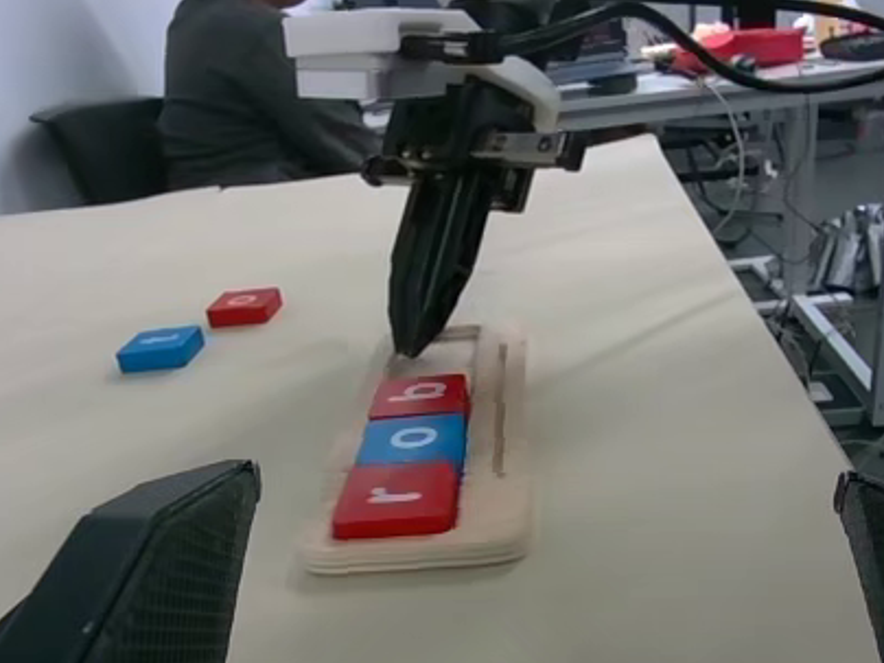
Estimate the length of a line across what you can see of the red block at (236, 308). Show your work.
Actual size ≈ 3.7 cm
Edges: (206, 312), (280, 303)
Apparent size = √((280 − 206)² + (312 − 303)²) = 75 px
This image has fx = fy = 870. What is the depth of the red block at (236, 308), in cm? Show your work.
Distance from the camera = focal length × actual size ÷ apparent size = 870 × 3.7 ÷ 75 = 42.9 cm
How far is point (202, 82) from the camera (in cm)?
105.4
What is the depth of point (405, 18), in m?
0.276
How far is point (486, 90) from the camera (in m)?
0.308
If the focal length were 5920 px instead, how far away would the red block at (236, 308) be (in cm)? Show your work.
Distance from the camera = focal length × actual size ÷ apparent size = 5920 × 3.7 ÷ 75 = 292.1 cm
